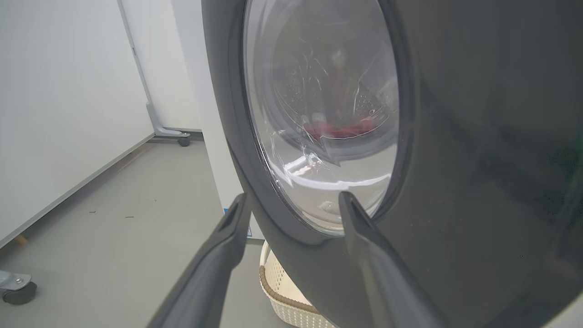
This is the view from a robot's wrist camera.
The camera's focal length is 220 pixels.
i need the depth for point (x=184, y=224)
Roughly is fine. Tell me briefly.
I'd say 0.60 m.
need distance point (x=184, y=224) to point (x=150, y=233)
Roughly is fine. Tell me briefly.
I'd say 0.08 m.
how far away is point (x=170, y=241) from the camera in this shot
Roughly is fine. Tell me briefly.
Depth: 0.55 m.
In terms of depth, which comes first from the camera: point (x=87, y=275) or point (x=150, y=233)? Tell me briefly.
Should be point (x=87, y=275).
Estimate the distance between the camera and point (x=308, y=312). Roughly is fine. Tell me briefly.
0.38 m, roughly.
